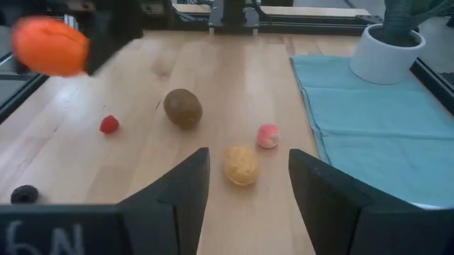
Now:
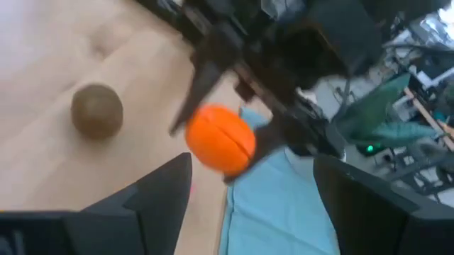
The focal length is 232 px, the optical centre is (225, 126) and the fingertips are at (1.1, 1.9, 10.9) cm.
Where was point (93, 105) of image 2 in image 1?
[176, 103]
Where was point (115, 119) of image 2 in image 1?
[195, 105]
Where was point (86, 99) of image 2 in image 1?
[171, 102]
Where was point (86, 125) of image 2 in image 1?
[179, 118]
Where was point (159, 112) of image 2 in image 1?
[226, 91]
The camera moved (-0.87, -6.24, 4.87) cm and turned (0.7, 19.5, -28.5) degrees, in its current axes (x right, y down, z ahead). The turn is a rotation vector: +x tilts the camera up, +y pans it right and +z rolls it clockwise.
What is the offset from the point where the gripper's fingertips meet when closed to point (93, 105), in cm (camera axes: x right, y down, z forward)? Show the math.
Match in image 1: (176, 103)
Lens distortion: small
With the camera's turn undone = (176, 103) rotated by (-0.7, -19.5, 28.5) degrees = (107, 59)
Disparity in y = 59 − 105 = -46 px
Pixels from centre = 59 − 126 = -67 px
Depth = (focal length × move down − pixels from centre × move ahead) ÷ disparity = (232 × (-6.24) − (-67) × 4.87) ÷ (-46) = (-1447.68 − (-326.29)) ÷ (-46) = -1121.39 ÷ (-46) = 24.4 cm
Right of the camera ≈ -14.1 cm
Down from the camera ≈ -2.2 cm
From the fingertips = (right, down, depth) − fingertips = (-14.1, -2.2, 24.4) − (1.1, 1.9, 10.9) = (-15.2, -4.1, 13.5) cm
Between the fingers? no
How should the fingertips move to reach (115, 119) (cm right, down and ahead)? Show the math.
Match in image 1: (195, 105)
Lens distortion: small
With the camera's turn undone = (195, 105) rotated by (-0.7, -19.5, 28.5) degrees = (126, 72)
Disparity in y = 72 − 119 = -47 px
Pixels from centre = 72 − 126 = -54 px
Depth = (focal length × move down − pixels from centre × move ahead) ÷ disparity = (232 × (-6.24) − (-54) × 4.87) ÷ (-47) = (-1447.68 − (-262.98)) ÷ (-47) = -1184.7 ÷ (-47) = 25.2 cm
Right of the camera ≈ -12.2 cm
Down from the camera ≈ -0.7 cm
From the fingertips = (right, down, depth) − fingertips = (-12.2, -0.7, 25.2) − (1.1, 1.9, 10.9) = (-13.3, -2.6, 14.3) cm
Between the fingers? no
